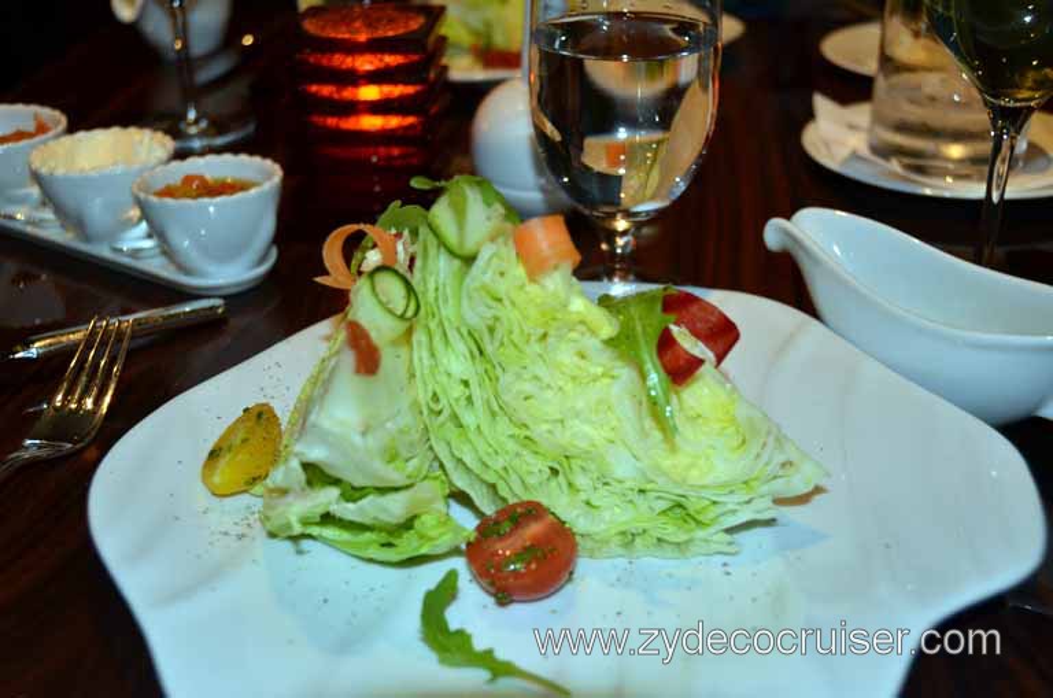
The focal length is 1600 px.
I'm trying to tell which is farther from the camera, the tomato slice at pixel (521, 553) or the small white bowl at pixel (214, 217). the small white bowl
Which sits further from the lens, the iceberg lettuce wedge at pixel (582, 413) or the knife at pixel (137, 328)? the knife
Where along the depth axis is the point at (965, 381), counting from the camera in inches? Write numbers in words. twenty inches
